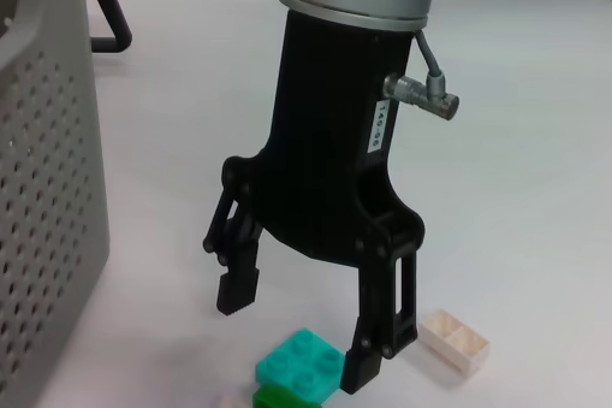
**Question:** Is the measured width of the small pale block @ [452, 341] below 0.8 centimetres?
**Answer:** No

**Question:** The teal block @ [306, 365] is where the small pale block @ [452, 341] has to end up. Which way does it move, left or right?
**Answer:** Left

**Question:** how far and which way, in camera directions (left/right, up/down, forward/back), is the white sticker @ [382, 106] from the teal block @ [306, 365]? In centimeters, please.
**Answer:** Right: 3.1 centimetres, up: 11.1 centimetres and back: 7.4 centimetres

**Question:** The white sticker doesn't move. Which direction in the frame, up or down, does the small pale block @ [452, 341] have to travel to reach it?
**Answer:** Up

